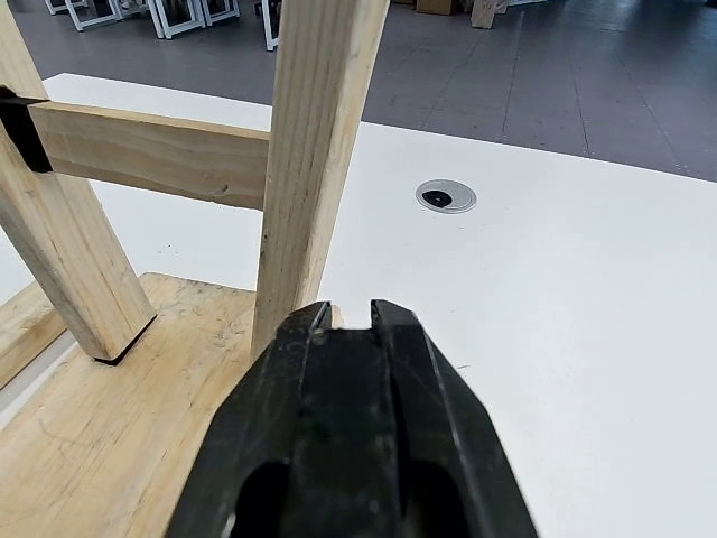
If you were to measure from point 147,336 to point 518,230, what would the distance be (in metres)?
0.302

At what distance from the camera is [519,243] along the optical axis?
290 millimetres

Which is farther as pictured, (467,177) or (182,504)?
(467,177)

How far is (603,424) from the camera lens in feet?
0.623

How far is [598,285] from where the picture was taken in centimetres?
25.9

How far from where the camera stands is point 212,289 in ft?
0.815

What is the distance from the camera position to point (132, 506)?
154 millimetres

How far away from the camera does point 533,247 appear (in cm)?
28.7

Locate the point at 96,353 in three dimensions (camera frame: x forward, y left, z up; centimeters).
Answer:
(20.3, 15.3, -3.7)

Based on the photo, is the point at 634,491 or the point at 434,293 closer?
the point at 634,491

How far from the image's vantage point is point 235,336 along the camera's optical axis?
221mm

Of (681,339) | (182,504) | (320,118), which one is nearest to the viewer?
(182,504)

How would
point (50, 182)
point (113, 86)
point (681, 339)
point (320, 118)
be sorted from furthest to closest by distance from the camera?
1. point (113, 86)
2. point (681, 339)
3. point (50, 182)
4. point (320, 118)

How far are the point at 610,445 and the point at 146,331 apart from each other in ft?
0.923

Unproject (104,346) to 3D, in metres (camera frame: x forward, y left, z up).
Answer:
(0.197, 0.144, -0.032)

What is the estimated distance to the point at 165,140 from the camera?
12.2cm

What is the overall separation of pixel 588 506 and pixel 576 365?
8.1 cm

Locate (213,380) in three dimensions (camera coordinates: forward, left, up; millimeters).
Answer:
(198, 81, -52)

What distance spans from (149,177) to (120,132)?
18 mm

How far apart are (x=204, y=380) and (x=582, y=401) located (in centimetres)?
22.0

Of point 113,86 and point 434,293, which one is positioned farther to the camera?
point 113,86

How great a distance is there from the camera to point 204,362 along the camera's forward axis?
20.7cm

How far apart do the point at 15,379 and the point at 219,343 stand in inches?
4.93
